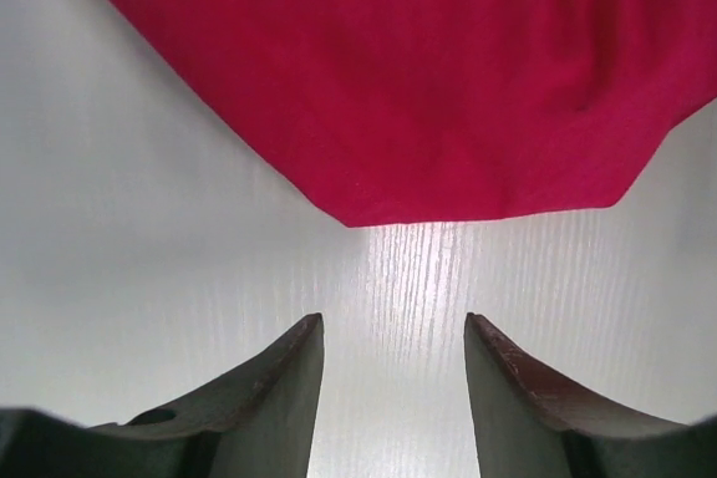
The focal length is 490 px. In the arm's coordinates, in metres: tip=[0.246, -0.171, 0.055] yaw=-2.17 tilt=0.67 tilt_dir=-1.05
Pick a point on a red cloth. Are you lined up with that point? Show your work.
Red cloth: pixel (412, 95)
Spot straight below the gripper: (355, 279)
Error right in the image ≈ 0.021 m
Error up in the image ≈ 0.067 m
Image right, in the arm's axes = (cos(yaw), sin(yaw)) = (cos(-2.17), sin(-2.17)) = (-0.564, -0.826)
Image up, in the arm's axes = (-sin(yaw), cos(yaw)) = (0.826, -0.564)
Move = error right * image right + error up * image up = 0.021 * (-0.564, -0.826) + 0.067 * (0.826, -0.564) = (0.043, -0.055) m
Goal = tip + move = (0.246, -0.171) + (0.043, -0.055) = (0.289, -0.226) m
Length of the move = sqrt(0.043^2 + (-0.055)^2) = 0.070 m
Lined up (within 0.02 m)? 0.070 >= 0.02, so no
